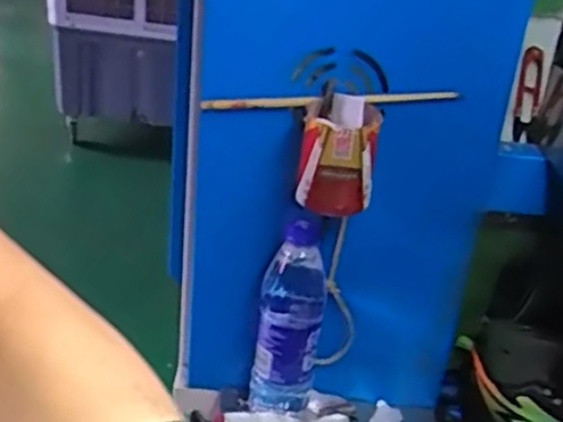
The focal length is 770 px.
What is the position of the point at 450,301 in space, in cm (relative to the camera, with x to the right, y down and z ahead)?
(17.9, 9.6, 80.7)

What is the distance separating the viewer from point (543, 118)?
2.318 ft

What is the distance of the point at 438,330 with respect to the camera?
81.7 centimetres

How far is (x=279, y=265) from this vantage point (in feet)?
2.394

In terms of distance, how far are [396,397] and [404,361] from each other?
4.2 cm

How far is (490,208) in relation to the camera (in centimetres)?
74.4

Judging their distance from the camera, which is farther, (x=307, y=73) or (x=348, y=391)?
(x=348, y=391)

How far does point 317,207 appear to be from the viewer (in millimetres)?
667

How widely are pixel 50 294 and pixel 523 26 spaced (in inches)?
21.46

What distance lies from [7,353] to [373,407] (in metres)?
0.585

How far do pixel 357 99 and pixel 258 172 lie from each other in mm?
129

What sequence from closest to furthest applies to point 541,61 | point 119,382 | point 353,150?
point 119,382 < point 353,150 < point 541,61

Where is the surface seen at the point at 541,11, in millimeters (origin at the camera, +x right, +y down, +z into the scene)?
(233, -178, 688)

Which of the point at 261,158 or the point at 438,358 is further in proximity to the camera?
the point at 438,358

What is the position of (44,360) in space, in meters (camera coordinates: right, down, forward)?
(-0.090, 0.057, 0.290)

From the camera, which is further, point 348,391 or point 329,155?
point 348,391

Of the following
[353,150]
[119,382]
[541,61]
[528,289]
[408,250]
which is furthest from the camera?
[528,289]

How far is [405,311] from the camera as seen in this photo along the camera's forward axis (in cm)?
81.4

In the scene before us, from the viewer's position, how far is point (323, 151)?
0.640 metres

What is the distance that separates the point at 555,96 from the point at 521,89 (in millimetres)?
37

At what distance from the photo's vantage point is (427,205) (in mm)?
760

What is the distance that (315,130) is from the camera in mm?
640
